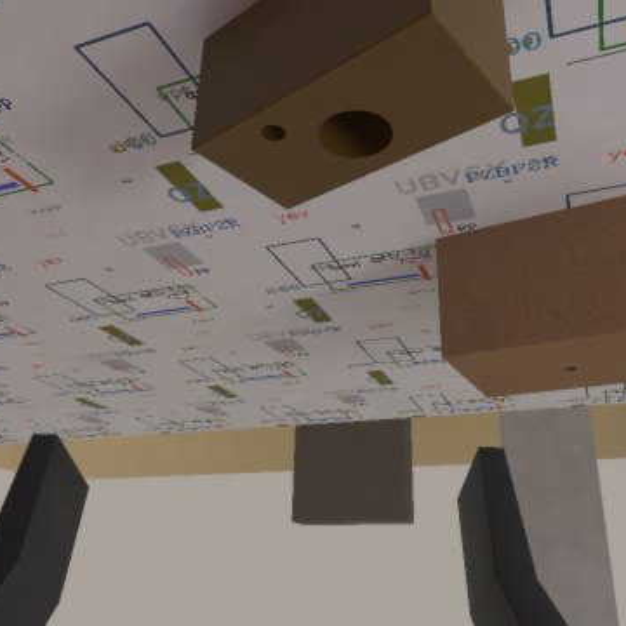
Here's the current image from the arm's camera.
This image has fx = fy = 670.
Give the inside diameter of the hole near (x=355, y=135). Roughly 2.2 cm
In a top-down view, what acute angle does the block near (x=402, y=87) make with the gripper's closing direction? Roughly 40°
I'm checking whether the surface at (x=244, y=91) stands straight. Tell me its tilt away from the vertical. Roughly 0°
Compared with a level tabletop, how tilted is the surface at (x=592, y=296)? Roughly 90°
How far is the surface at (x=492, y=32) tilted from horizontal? Roughly 90°
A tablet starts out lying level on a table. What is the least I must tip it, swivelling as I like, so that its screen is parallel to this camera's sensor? Roughly 67°
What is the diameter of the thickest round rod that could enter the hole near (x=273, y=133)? Roughly 0.7 cm
